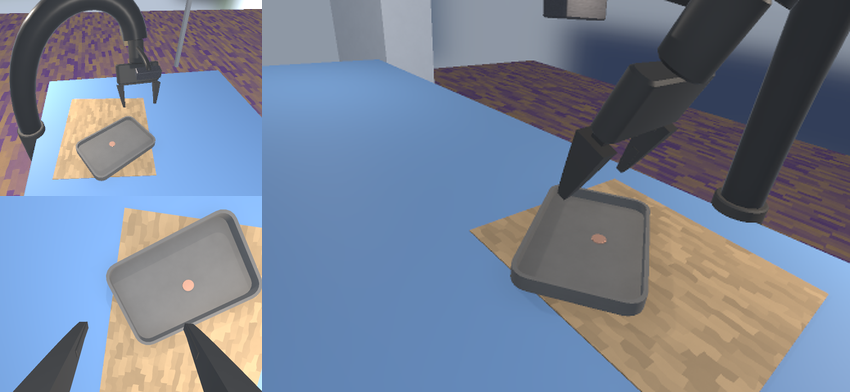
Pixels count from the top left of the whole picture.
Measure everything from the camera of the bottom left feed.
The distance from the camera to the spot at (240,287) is 27.4 centimetres.
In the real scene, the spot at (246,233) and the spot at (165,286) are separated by 17.1 centimetres, point to point.
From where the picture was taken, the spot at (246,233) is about 26.5 centimetres away.
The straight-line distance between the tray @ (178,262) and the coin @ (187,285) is 4.7 centimetres.
